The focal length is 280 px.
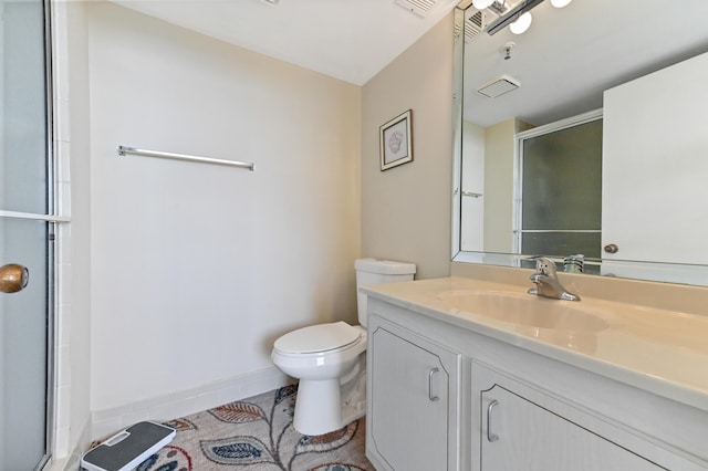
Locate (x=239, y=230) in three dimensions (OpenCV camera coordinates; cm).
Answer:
(-69, -3, 167)

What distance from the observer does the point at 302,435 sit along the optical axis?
4.46 feet

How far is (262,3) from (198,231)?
1.21 meters

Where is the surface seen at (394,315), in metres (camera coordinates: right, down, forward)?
(0.14, 0.29, 0.99)

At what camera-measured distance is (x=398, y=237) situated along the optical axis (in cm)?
174

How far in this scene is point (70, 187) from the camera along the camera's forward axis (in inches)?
41.7

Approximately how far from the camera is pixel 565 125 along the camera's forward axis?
103cm

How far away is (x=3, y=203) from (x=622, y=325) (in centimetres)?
168

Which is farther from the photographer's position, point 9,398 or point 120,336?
point 120,336

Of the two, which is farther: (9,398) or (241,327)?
(241,327)

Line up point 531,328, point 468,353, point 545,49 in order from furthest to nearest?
point 545,49 > point 468,353 > point 531,328

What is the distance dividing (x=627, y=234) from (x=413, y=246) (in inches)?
36.4

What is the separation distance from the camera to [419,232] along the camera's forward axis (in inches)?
62.7

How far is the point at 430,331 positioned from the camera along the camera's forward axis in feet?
2.75

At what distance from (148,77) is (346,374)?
186 centimetres

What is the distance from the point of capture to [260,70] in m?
1.74

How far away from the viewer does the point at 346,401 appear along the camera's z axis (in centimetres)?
156

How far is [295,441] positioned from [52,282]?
1.19 metres

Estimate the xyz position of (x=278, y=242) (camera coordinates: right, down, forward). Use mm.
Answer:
(-490, 47, 1804)

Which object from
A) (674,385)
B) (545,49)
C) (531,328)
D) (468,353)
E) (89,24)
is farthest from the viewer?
(89,24)

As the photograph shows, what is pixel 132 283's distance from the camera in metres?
1.40

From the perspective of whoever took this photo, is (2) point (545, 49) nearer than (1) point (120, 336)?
Yes

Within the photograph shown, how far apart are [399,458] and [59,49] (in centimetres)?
189
